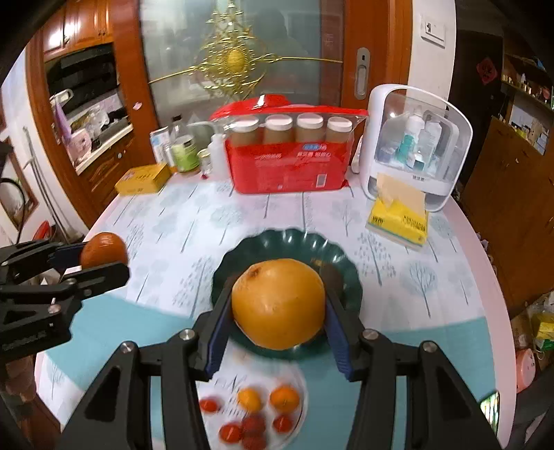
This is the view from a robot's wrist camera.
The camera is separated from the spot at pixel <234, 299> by 10.6 centimeters.
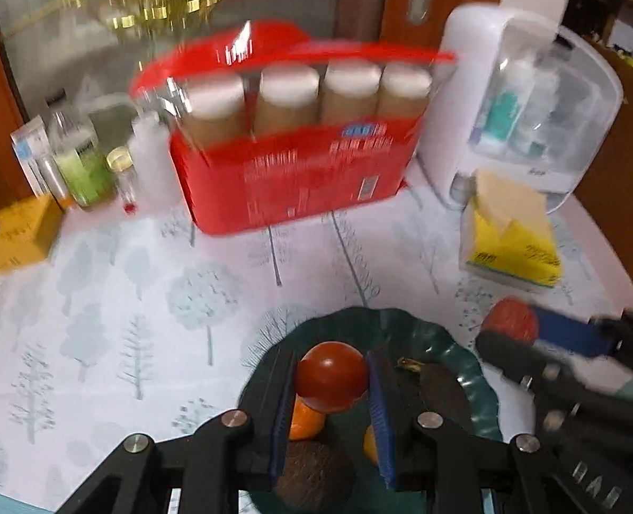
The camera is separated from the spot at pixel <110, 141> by 38.8 centimeters.
